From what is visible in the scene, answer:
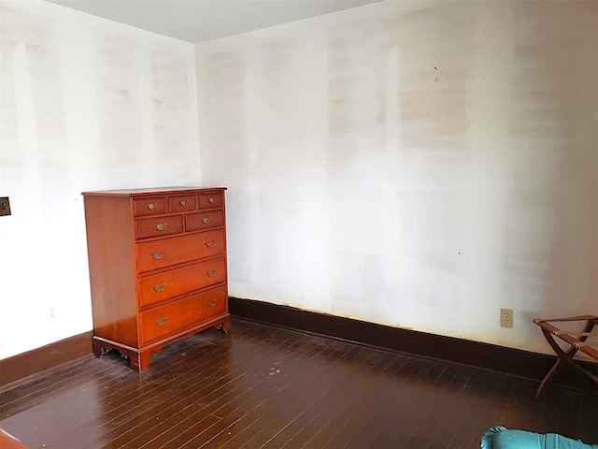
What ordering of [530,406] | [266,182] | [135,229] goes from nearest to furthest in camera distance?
[530,406] < [135,229] < [266,182]

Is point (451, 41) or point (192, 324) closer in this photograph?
point (451, 41)

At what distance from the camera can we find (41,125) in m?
2.86

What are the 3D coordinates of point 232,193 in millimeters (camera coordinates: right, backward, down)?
(-551, -3840, -258)

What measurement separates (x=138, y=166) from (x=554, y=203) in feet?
9.09

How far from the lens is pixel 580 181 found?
248 centimetres

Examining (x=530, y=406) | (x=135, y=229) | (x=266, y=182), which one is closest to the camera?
(x=530, y=406)

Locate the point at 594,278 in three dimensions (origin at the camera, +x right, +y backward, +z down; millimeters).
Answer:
(1582, -2488, 287)

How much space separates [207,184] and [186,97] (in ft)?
2.41

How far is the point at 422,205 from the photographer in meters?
2.96

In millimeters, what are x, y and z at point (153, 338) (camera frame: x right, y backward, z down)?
(-930, -2979, 727)

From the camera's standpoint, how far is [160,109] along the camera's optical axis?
3.61 metres

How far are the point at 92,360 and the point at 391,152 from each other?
240 centimetres

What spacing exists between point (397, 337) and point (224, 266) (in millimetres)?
1360

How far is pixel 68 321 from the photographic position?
10.0 feet

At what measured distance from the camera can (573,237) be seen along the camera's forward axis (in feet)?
8.29

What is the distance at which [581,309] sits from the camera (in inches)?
100

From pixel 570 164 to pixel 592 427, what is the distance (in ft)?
4.31

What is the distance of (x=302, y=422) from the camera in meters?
2.29

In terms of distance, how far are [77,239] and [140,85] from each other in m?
1.23

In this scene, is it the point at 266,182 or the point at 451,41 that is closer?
the point at 451,41

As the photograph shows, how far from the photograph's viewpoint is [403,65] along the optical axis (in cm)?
294
